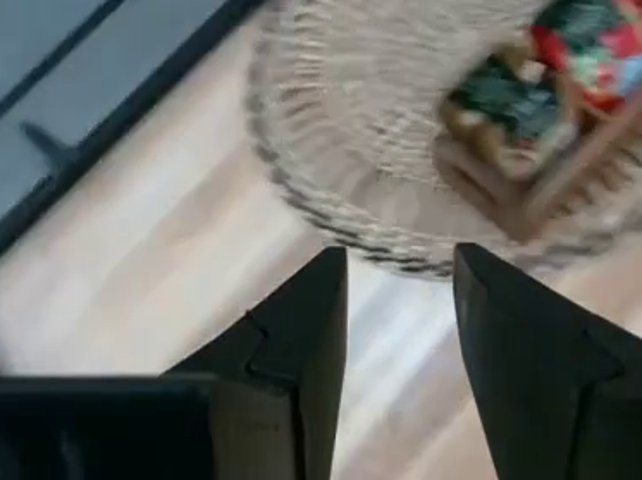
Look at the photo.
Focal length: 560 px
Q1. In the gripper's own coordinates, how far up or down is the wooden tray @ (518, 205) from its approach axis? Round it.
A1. Down by 7cm.

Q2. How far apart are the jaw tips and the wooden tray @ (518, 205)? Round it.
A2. 23cm.

